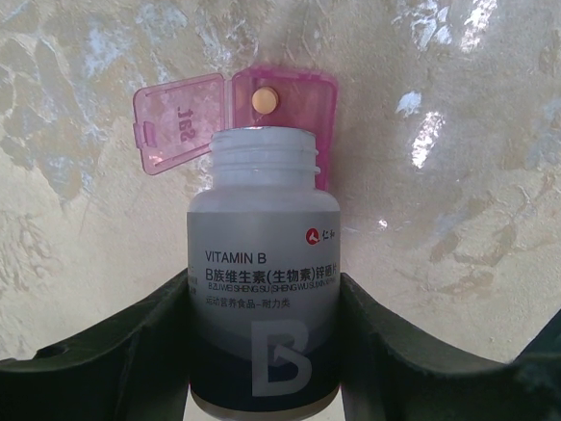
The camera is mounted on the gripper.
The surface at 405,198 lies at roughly 6.6 in from the camera.
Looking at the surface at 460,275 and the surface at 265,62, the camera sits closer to the surface at 265,62.
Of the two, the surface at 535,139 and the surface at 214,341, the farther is the surface at 535,139.
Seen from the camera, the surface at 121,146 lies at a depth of 7.3 in.
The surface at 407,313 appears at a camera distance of 8.0 in.
